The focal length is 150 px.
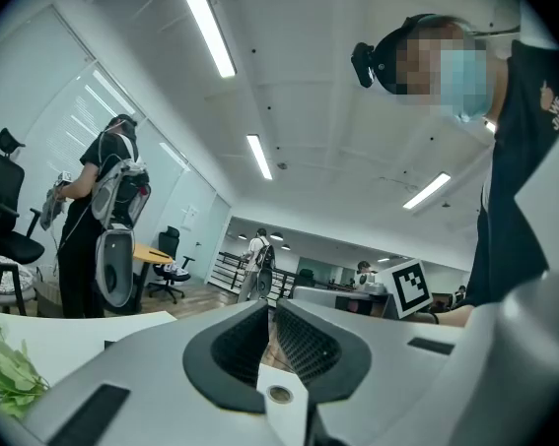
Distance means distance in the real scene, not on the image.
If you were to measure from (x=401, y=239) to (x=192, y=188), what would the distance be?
540.5cm

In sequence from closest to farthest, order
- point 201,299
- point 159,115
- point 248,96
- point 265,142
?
point 159,115 < point 248,96 < point 201,299 < point 265,142

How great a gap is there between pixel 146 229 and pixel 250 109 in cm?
283.6

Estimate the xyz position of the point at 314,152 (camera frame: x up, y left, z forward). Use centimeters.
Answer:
(169.9, -83.9, 334.9)

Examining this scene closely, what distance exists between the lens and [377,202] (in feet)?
13.193

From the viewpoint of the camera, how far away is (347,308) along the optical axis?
0.163 meters

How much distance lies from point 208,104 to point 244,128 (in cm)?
91.7

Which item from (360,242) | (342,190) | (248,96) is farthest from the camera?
(342,190)

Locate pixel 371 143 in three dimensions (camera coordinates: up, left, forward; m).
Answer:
(1.634, -1.894, 2.611)

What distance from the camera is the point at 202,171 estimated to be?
2.818m

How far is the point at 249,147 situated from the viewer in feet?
11.151

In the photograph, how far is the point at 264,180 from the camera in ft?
15.271

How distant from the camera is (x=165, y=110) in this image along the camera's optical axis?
1.602 m

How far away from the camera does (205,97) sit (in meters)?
2.190

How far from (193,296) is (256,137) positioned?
10.255 ft

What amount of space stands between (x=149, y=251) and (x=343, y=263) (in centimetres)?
639.3

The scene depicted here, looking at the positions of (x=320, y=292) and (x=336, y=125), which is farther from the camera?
(x=336, y=125)

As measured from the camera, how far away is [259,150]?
8.138 feet

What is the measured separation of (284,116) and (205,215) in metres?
2.741

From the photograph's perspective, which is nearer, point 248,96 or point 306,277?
point 248,96

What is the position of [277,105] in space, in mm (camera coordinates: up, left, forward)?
(2227, 5, 2403)

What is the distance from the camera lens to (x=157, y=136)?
1648 millimetres

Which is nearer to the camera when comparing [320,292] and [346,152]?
[320,292]
